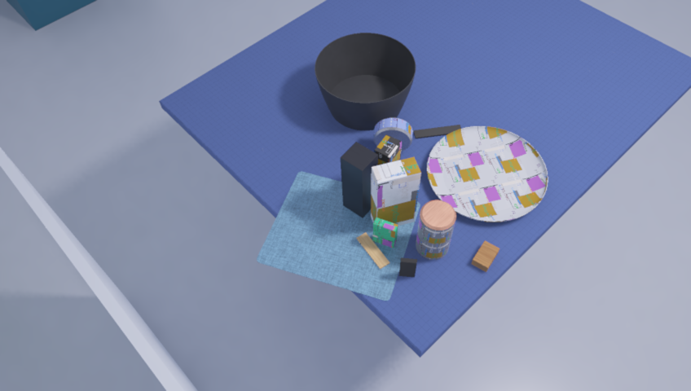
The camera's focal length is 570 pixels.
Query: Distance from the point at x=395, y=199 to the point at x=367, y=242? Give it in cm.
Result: 11.9
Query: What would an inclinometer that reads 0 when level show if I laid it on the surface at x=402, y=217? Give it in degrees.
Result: 90
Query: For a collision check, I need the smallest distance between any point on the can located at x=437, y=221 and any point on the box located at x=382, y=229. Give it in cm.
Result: 3.8
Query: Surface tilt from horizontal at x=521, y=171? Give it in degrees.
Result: 1
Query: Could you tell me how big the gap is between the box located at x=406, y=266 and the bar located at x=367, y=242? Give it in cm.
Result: 2.6
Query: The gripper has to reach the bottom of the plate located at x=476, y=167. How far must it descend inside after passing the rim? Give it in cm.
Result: 2.0
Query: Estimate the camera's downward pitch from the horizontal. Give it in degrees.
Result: 55
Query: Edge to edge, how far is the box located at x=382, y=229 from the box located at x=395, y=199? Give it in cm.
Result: 0.7
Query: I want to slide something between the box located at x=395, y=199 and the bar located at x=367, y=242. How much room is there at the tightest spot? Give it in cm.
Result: 2.0
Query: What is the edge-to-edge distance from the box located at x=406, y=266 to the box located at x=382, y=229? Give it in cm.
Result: 5.2
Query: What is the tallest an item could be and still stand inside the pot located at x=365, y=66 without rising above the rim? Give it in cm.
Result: 11.1
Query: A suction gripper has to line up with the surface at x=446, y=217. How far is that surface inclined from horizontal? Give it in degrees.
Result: 0
